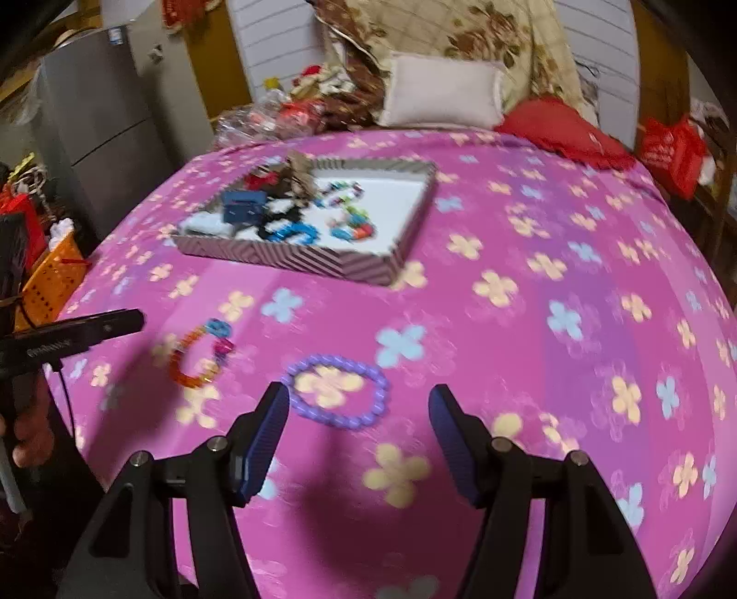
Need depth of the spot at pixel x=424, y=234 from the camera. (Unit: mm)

around 292 millimeters

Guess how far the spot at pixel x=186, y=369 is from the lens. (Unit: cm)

around 22.2 centimeters

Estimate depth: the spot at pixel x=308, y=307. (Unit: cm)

around 24.6 centimeters

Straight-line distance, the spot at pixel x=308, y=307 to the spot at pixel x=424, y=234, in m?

around 0.149 meters

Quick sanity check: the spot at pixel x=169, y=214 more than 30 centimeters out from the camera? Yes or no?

yes

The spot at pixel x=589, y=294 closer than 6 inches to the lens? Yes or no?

no

